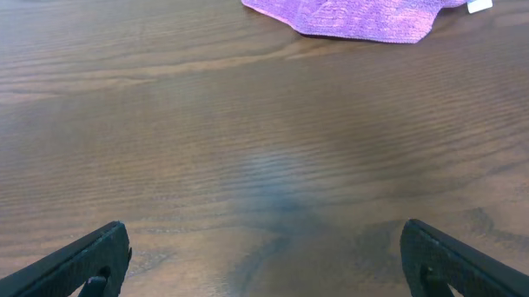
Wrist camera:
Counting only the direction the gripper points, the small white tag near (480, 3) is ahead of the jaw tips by 0.27 meters.
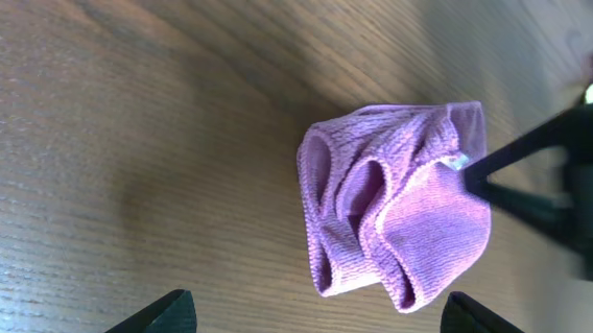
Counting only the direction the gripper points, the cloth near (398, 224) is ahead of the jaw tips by 0.09 meters.
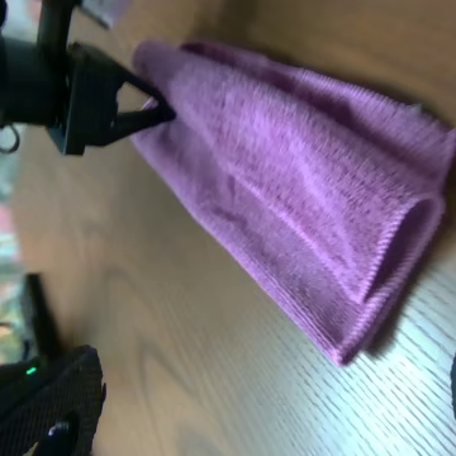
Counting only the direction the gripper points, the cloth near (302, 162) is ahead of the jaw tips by 0.13 meters.
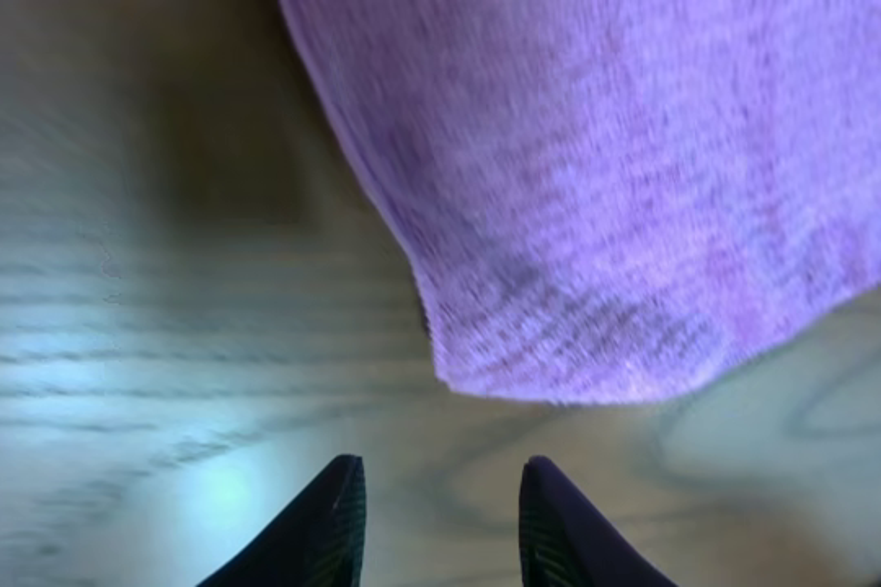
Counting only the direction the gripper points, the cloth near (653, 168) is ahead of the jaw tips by 0.11 meters.
